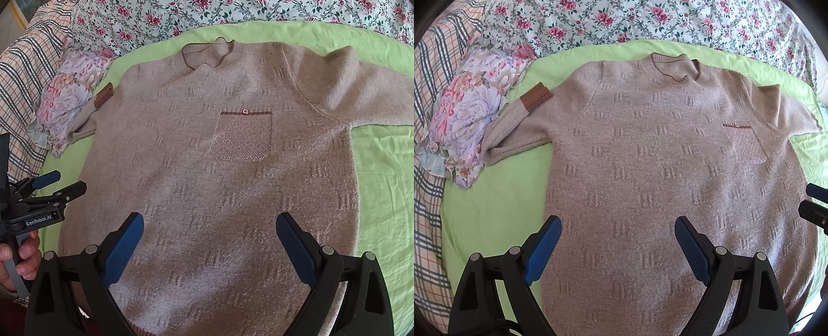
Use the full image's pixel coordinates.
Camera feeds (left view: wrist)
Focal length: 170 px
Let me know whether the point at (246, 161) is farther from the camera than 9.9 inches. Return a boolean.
False

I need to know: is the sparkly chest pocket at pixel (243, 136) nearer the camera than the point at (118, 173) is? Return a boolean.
True

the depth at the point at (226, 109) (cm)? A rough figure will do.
23 centimetres

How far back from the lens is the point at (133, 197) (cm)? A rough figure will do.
20 centimetres

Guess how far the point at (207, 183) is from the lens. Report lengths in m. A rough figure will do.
0.18 metres

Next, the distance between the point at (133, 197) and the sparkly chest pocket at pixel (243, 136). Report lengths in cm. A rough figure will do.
16 centimetres

